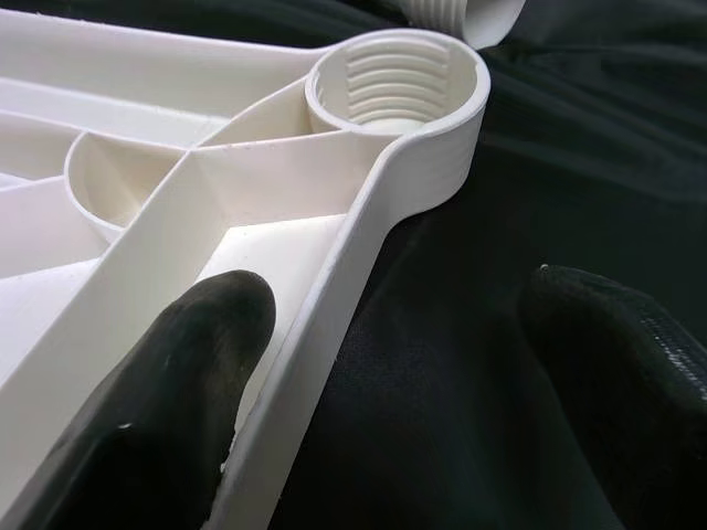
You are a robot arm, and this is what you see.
In the comparison between the spot at (x=73, y=108) and the threaded corner socket seen at (x=398, y=87), the closer to the camera is the threaded corner socket seen at (x=398, y=87).
The threaded corner socket seen at (x=398, y=87) and the spot at (x=587, y=106) sit about 78 millimeters from each other.
The estimated distance from the spot at (x=270, y=96) to the spot at (x=112, y=141) is 51 millimeters.
From where the picture was taken, the spot at (x=112, y=141) is about 140 millimeters away.
